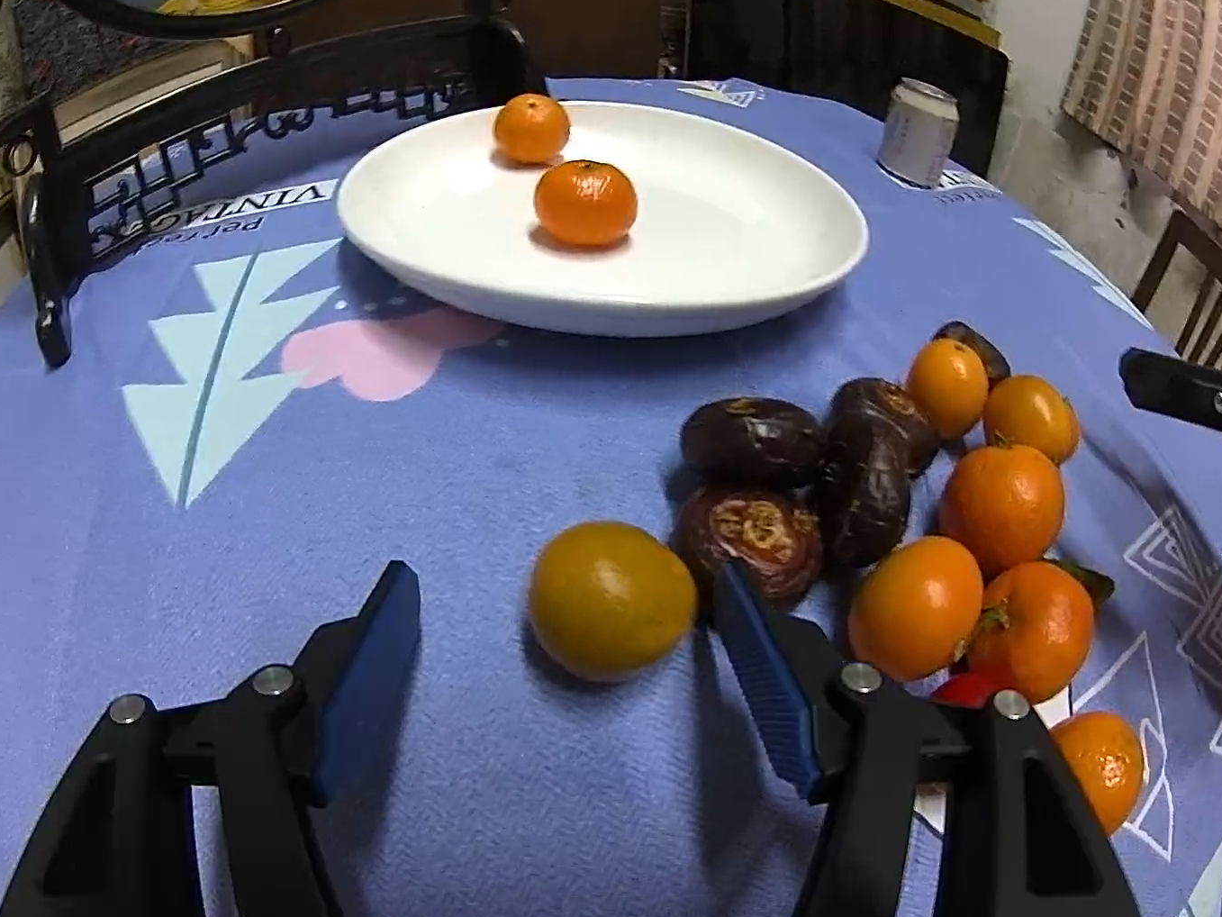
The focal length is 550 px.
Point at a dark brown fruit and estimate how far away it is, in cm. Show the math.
Location: (740, 439)
Opposite edges: (748, 484), (754, 397)
Size in the image = sqrt((754 - 748)^2 + (484 - 397)^2) = 87 px
Real size: about 2.3 cm
Distance = focal length * real size / size in the image = 550 * 2.3 / 87 = 14.5 cm
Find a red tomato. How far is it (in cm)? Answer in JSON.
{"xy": [971, 691], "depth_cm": 10.0}
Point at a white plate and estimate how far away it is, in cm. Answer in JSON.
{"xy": [740, 231], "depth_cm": 26.6}
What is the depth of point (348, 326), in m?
0.209
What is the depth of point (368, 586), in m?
0.136
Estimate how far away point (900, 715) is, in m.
0.062
